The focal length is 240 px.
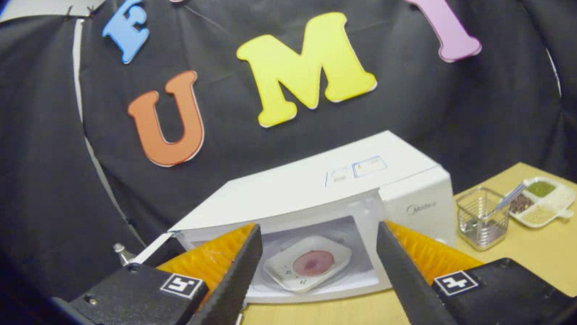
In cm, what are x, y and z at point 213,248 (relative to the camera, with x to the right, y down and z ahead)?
(-4.3, 5.6, 11.9)

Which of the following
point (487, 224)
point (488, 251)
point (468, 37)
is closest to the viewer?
point (488, 251)

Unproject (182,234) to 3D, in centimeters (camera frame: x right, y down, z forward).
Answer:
(-16.8, 13.3, 32.9)

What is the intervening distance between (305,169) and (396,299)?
32.6cm

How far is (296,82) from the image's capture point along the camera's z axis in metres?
0.58

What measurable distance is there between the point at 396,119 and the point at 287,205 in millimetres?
418

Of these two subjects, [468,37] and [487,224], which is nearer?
[487,224]

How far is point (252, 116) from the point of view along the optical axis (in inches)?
24.48

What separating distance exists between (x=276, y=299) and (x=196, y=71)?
0.69 metres

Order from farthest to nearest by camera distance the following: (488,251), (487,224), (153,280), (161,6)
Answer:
(161,6), (487,224), (488,251), (153,280)

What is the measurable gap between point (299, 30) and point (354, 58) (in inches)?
7.04

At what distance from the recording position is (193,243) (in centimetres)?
33.5

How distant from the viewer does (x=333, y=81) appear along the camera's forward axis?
562mm

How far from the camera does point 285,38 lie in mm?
557

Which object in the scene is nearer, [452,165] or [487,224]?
[487,224]

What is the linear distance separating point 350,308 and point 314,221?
0.22m

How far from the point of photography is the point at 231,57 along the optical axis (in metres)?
0.59

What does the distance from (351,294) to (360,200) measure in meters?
0.23

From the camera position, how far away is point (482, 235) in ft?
0.96

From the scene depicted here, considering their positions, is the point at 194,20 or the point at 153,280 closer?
the point at 153,280

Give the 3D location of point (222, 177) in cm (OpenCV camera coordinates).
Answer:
(-19.7, 5.4, 67.7)

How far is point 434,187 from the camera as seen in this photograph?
211mm

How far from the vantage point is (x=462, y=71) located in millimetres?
471
